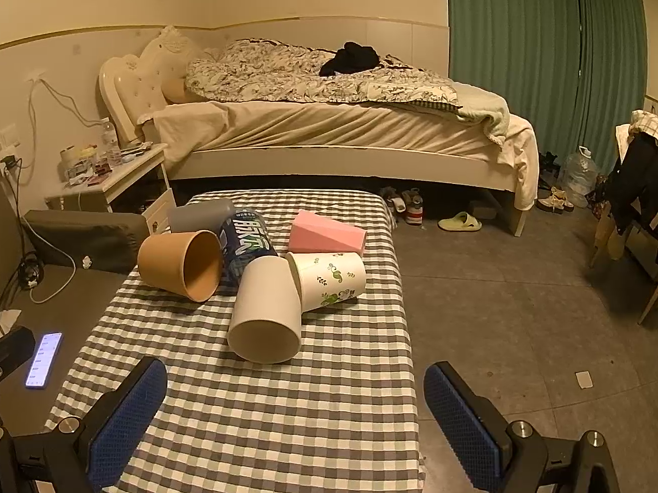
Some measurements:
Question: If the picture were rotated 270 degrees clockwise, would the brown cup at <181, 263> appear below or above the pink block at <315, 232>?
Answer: below

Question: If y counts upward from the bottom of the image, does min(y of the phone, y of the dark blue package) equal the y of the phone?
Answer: yes

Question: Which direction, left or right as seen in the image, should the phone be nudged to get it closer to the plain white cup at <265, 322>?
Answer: right

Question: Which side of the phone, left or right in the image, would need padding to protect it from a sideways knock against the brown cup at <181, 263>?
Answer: right

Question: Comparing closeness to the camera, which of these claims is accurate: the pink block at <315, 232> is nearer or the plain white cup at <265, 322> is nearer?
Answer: the plain white cup is nearer

